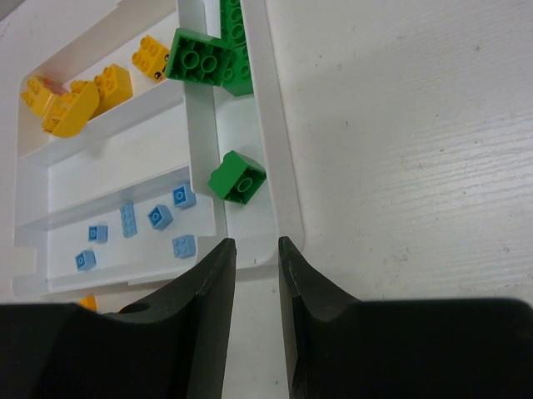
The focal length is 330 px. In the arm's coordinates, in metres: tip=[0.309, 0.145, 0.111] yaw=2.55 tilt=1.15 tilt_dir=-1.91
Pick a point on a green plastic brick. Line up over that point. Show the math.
Green plastic brick: at (239, 176)
Spot straight below the gripper: (325, 253)
Gap right in the image ~ -0.046 m
Gap up in the image ~ 0.052 m
Image right, in the arm's axes = (cos(yaw), sin(yaw)) = (cos(2.55), sin(2.55)) = (-0.830, 0.558)
Image up, in the arm's axes = (-sin(yaw), cos(yaw)) = (-0.558, -0.830)
Move = gap right * image right + gap up * image up = -0.046 * (-0.830, 0.558) + 0.052 * (-0.558, -0.830) = (0.009, -0.069) m
Target = tip + move = (0.309, 0.145) + (0.009, -0.069) = (0.318, 0.076) m
Length of the move = sqrt(0.009**2 + (-0.069)**2) = 0.070 m
Lined up already (within 0.02 m)? 0.070 >= 0.02, so no
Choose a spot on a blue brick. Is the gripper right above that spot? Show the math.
Blue brick: at (184, 244)
Spot straight below the gripper: (325, 253)
Gap right in the image ~ -0.113 m
Gap up in the image ~ 0.009 m
Image right, in the arm's axes = (cos(yaw), sin(yaw)) = (cos(2.55), sin(2.55)) = (-0.830, 0.558)
Image up, in the arm's axes = (-sin(yaw), cos(yaw)) = (-0.558, -0.830)
Move = gap right * image right + gap up * image up = -0.113 * (-0.830, 0.558) + 0.009 * (-0.558, -0.830) = (0.089, -0.071) m
Target = tip + move = (0.309, 0.145) + (0.089, -0.071) = (0.398, 0.074) m
Length of the move = sqrt(0.089**2 + (-0.071)**2) = 0.114 m
Lined up (within 0.02 m)? 0.114 >= 0.02, so no
